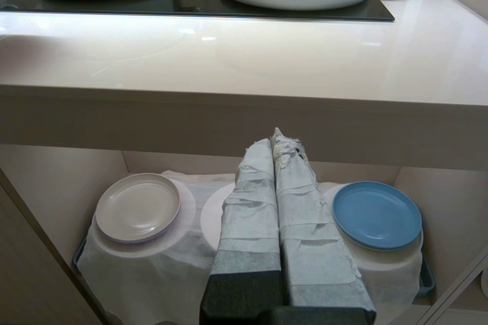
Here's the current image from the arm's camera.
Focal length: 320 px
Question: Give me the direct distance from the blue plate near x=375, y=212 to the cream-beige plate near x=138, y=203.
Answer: 55.8 centimeters

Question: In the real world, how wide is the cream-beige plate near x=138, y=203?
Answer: 19.0 centimeters

